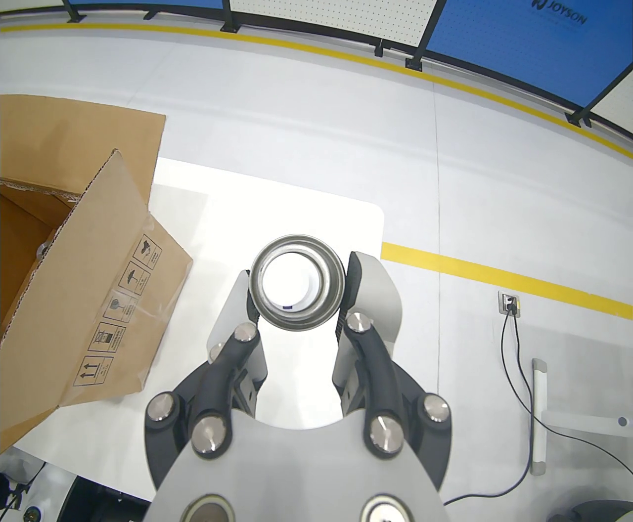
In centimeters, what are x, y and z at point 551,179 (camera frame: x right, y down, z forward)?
(157.3, -54.3, 144.3)

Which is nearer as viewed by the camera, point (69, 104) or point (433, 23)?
point (69, 104)

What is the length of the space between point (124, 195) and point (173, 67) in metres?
1.962

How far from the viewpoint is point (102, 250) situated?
23.3 cm

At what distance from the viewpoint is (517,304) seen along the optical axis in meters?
1.089

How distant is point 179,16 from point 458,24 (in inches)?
86.51

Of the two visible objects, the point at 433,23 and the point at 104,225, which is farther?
the point at 433,23

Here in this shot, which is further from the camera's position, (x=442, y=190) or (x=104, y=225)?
(x=442, y=190)

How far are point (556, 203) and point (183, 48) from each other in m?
2.761

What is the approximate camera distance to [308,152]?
1.310 m

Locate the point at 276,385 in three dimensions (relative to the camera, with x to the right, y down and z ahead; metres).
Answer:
(-0.056, 0.199, 0.383)

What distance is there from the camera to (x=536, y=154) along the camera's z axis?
5.005ft

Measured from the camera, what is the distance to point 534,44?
4.791 ft

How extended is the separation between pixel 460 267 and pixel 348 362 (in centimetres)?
126.2

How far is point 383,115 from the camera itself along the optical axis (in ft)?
4.957

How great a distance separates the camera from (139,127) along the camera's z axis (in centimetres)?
28.9

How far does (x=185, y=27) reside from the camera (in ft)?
5.719

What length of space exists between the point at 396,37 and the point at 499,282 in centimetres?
189.8

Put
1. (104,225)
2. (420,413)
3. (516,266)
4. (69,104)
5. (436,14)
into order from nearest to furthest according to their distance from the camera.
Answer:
(420,413)
(104,225)
(69,104)
(516,266)
(436,14)

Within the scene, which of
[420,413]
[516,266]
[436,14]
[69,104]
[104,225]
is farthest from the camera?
[436,14]

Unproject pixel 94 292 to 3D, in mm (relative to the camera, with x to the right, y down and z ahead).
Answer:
(-223, 31, 237)

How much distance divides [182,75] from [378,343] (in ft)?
6.908

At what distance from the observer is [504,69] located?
166.6 cm
